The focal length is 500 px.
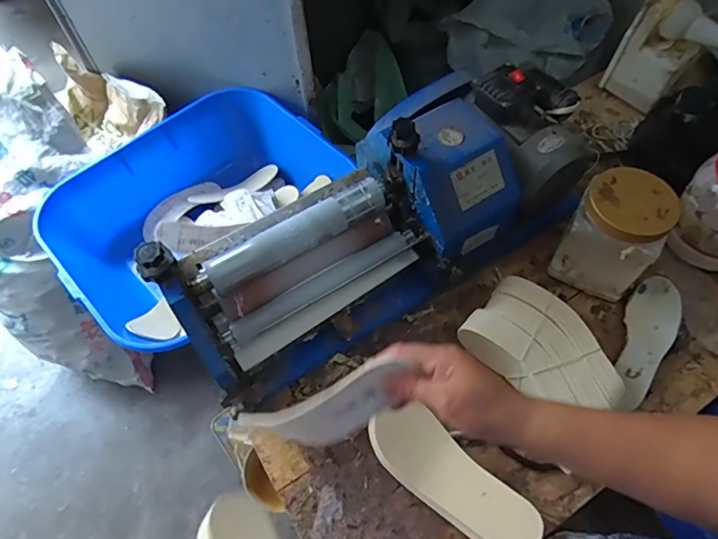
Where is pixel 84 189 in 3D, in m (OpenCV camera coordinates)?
(-0.620, -0.179, 1.122)

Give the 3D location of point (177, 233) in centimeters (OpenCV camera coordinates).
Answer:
(-34.9, -6.8, 95.4)

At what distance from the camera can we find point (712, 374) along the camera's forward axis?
72.9 centimetres

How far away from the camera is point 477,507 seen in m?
0.575

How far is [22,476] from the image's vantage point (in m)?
1.381

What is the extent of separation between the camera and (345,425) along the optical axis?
1.458ft

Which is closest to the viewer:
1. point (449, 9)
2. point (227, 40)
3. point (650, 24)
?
point (650, 24)

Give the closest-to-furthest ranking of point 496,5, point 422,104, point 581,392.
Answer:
1. point 581,392
2. point 422,104
3. point 496,5

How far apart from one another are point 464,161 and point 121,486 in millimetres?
1273

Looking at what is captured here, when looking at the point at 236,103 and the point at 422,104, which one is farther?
the point at 236,103

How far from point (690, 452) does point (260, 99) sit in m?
1.064

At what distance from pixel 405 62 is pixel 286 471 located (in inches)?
53.79

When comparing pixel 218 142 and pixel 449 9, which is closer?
pixel 218 142

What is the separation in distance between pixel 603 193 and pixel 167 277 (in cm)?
58.4

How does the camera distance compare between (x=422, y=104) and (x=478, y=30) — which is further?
(x=478, y=30)

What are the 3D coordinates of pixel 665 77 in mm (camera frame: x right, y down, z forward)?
(563, -351, 912)

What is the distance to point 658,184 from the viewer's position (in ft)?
2.276

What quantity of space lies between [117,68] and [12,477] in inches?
45.71

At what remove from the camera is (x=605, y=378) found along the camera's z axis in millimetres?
656

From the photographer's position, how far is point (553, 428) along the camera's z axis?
0.386 metres

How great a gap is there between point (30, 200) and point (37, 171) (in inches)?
2.90

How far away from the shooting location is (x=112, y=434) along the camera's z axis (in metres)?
1.421

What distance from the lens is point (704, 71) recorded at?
3.150 ft
